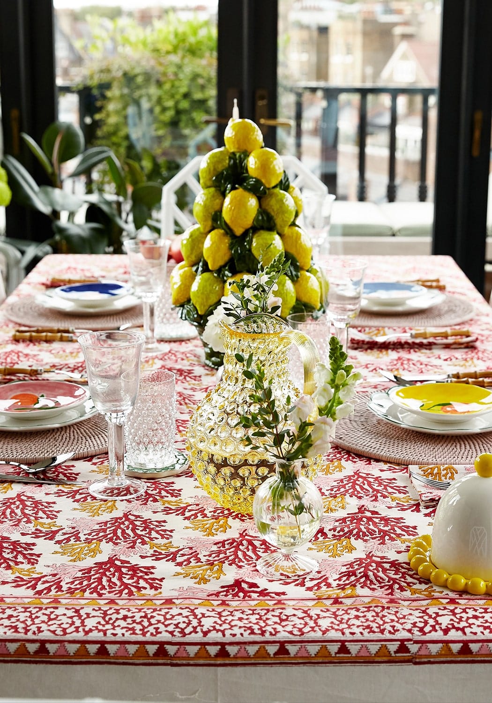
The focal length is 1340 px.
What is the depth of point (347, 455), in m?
2.097
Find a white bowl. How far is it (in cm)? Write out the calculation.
Pixel: (93, 292)
Endpoints: (53, 295), (130, 290)
Apparent size = sqrt((130 - 53)^2 + (295 - 290)^2) = 77 px
Physical size: about 17.2 cm
Depth = focal length * physical size / apparent size = 1340 * 17.2 / 77 = 299.3 cm
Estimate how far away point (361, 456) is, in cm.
209.3
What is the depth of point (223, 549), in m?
1.814
